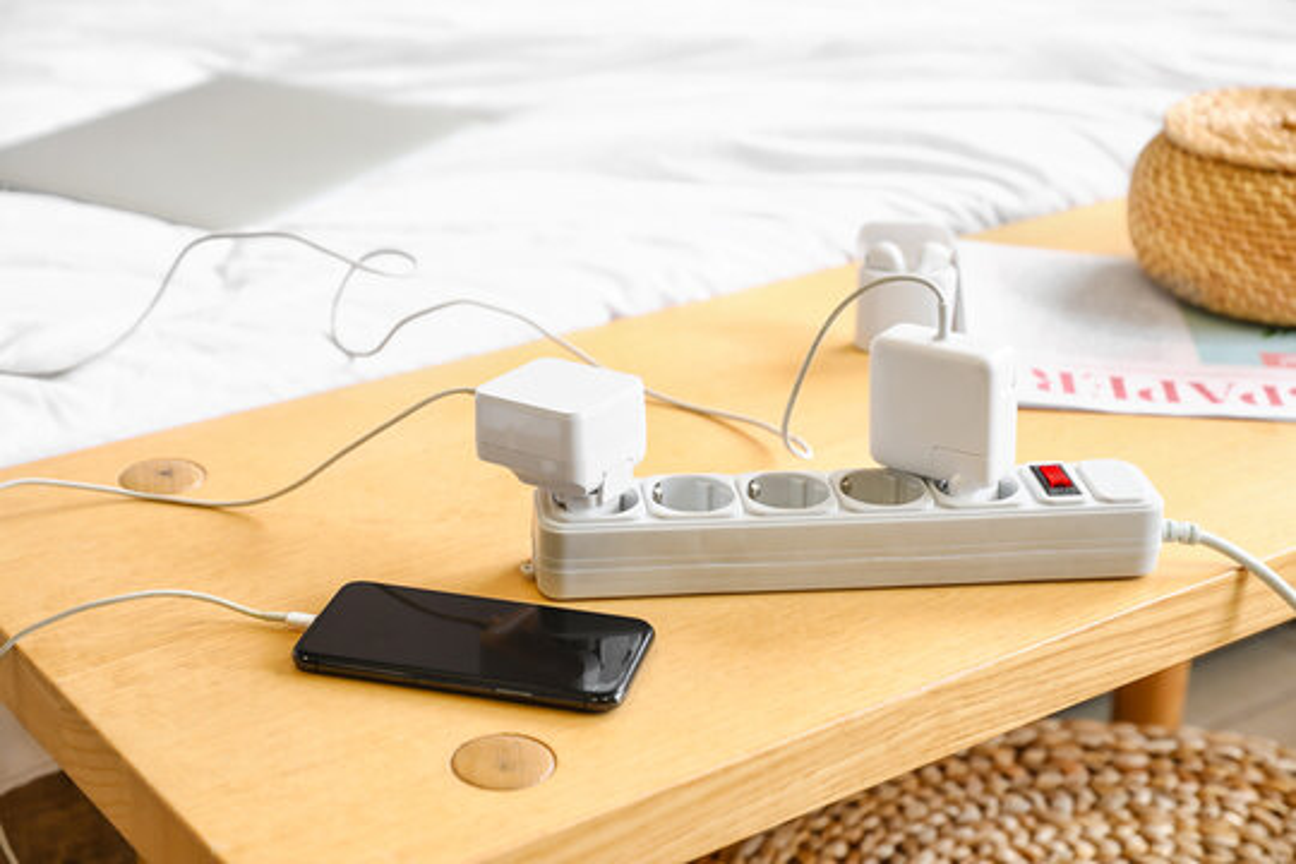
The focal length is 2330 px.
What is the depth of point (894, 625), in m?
0.986
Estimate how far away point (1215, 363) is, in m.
1.245
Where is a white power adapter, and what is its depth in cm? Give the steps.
Position in the image: (944, 409)
Endpoints: (891, 330), (997, 495)
Size in the image = √((997 − 891)² + (495 − 330)²) = 196 px
Real size ≈ 8.4 cm
Distance from the camera = focal length × real size / size in the image = 2330 × 8.4 / 196 = 99.9 cm
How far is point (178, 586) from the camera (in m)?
1.026
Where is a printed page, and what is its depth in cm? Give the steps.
Position in the image: (1122, 339)
Endpoints: (966, 289), (1294, 394)
Size in the image = √((1294 − 966)² + (394 − 289)²) = 344 px
Real size ≈ 18.9 cm
Distance from the camera = focal length × real size / size in the image = 2330 × 18.9 / 344 = 128.0 cm
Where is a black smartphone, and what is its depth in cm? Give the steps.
Position in the image: (476, 644)
Endpoints: (308, 630), (639, 658)
Size in the image = √((639 − 308)² + (658 − 630)²) = 332 px
Real size ≈ 13.6 cm
Distance from the camera = focal length × real size / size in the image = 2330 × 13.6 / 332 = 95.4 cm
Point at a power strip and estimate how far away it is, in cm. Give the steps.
Position in the image: (846, 531)
Endpoints: (534, 546), (1158, 517)
Size in the image = √((1158 − 534)² + (546 − 517)²) = 625 px
Real size ≈ 26.9 cm
Distance from the camera = focal length × real size / size in the image = 2330 × 26.9 / 625 = 100.3 cm
